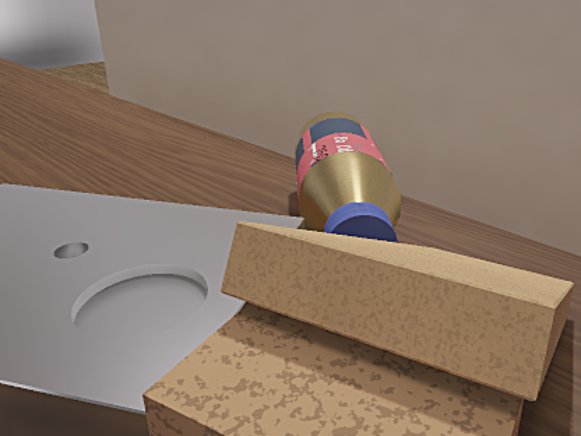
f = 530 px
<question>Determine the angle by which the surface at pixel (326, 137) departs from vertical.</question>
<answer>Approx. 70 deg.</answer>
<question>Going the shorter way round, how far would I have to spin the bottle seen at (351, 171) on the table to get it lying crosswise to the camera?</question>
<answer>Approx. 89 deg.</answer>
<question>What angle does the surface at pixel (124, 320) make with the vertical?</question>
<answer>Approx. 90 deg.</answer>
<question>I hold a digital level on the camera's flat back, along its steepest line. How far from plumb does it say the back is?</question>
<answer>Approx. 26 deg.</answer>
